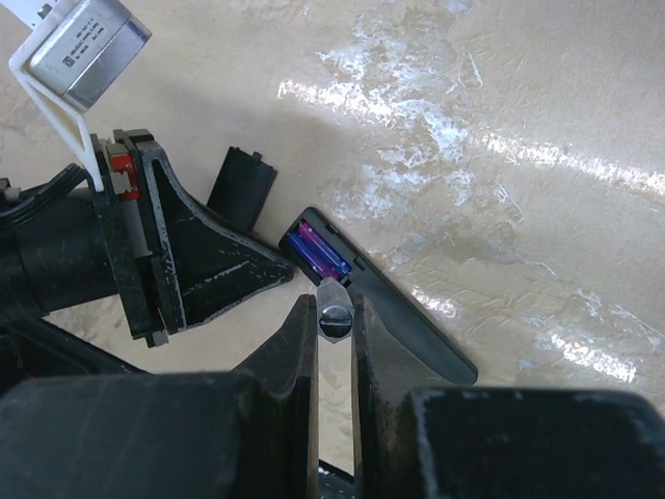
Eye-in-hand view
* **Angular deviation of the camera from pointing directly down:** 21 degrees
